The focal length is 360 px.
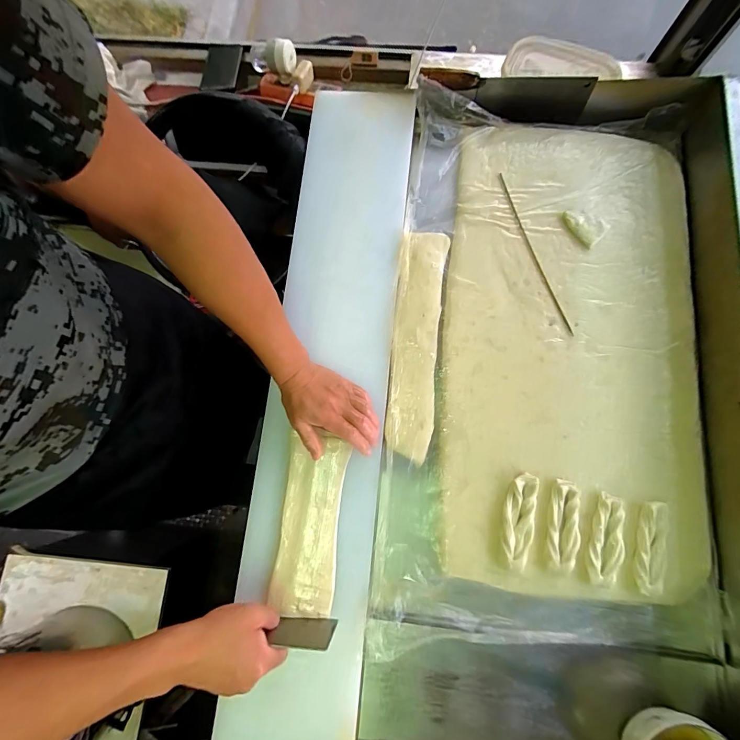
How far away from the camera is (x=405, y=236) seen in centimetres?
61.3

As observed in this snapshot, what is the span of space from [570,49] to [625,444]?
830 mm

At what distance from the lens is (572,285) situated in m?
0.57

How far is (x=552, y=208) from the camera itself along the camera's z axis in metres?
0.60

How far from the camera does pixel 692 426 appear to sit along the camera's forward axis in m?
0.51

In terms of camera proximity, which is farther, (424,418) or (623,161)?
(623,161)

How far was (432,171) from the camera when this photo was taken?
667 millimetres

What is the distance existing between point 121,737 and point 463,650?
0.89m

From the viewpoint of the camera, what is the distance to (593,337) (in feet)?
1.78

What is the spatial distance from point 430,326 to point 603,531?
36.5 centimetres

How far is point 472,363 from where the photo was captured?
1.789 ft

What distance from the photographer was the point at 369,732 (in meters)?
0.47

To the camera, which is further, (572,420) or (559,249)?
(559,249)

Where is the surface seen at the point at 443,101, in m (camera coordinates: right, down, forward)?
(0.136, -0.502, 0.670)

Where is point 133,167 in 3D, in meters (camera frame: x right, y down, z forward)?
(-0.177, -0.151, 0.268)

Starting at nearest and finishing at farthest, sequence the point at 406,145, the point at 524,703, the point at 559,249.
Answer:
the point at 524,703, the point at 559,249, the point at 406,145

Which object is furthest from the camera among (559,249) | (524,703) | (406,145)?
(406,145)

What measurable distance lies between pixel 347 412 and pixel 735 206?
2.152 feet

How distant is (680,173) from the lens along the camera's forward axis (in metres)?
0.61

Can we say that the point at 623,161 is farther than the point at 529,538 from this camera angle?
Yes

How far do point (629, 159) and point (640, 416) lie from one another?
44.9 centimetres

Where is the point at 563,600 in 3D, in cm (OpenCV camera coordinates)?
(26.2, 31.2, 48.5)

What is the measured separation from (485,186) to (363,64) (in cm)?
61.2
